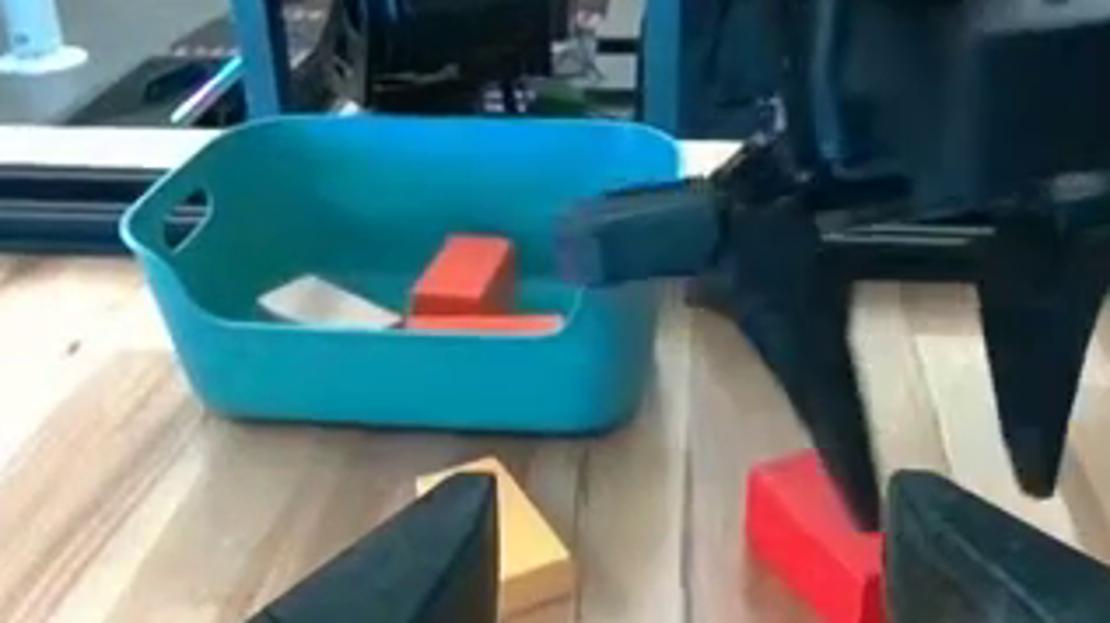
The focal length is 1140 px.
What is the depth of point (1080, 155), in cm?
22.5
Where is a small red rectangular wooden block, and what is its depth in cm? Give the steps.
Pixel: (463, 288)
Edge pixels: (421, 274), (512, 274)
Apparent size = 512 - 421 = 91 px
Real size ≈ 3.9 cm
Depth = focal length × real size / apparent size = 1140 × 3.9 / 91 = 48.9 cm
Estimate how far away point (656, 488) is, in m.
0.402
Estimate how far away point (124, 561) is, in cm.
37.2
